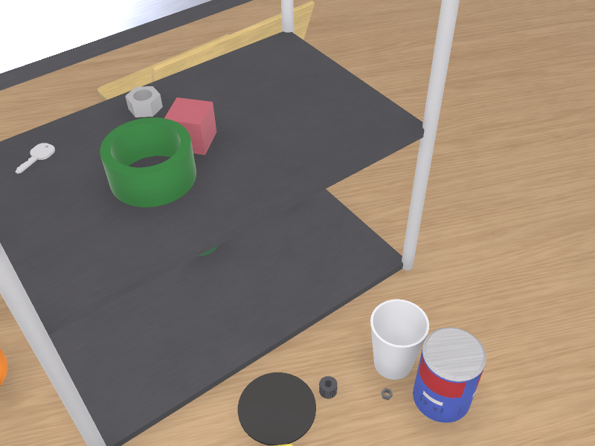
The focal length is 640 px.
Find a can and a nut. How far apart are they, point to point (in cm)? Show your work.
Can: at (448, 374), depth: about 73.5 cm
Nut: at (143, 101), depth: about 81.0 cm
Offset across the image: about 49.1 cm
Depth offset = 81.0 - 73.5 = 7.5 cm
Distance = sqrt(offset across the image^2 + depth offset^2) = sqrt(49.1^2 + 7.5^2) = 49.7 cm
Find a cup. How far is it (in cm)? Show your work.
Position in the image: (399, 331)
Edges: (399, 299), (399, 378)
Size in pixels = 378 - 299 = 79 px
Physical size: about 10.6 cm
Depth = focal length * physical size / size in pixels = 640 * 10.6 / 79 = 85.9 cm
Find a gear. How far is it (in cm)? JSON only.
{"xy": [328, 387], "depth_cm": 82.7}
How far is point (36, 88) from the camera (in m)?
1.341
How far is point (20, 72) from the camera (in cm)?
44.1
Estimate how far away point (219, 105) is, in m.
0.836
